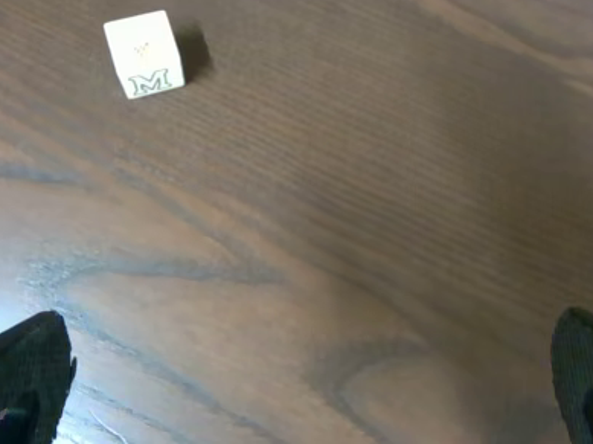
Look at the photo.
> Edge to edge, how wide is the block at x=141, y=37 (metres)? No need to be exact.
0.03 metres
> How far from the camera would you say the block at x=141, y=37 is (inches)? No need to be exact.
9 inches
